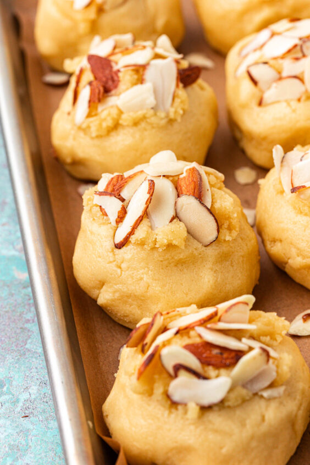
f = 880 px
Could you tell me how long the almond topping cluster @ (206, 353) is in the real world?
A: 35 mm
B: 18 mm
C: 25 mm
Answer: A
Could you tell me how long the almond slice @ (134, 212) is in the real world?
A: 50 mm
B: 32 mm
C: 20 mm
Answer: C
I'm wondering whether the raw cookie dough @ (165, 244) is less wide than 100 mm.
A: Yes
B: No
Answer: A
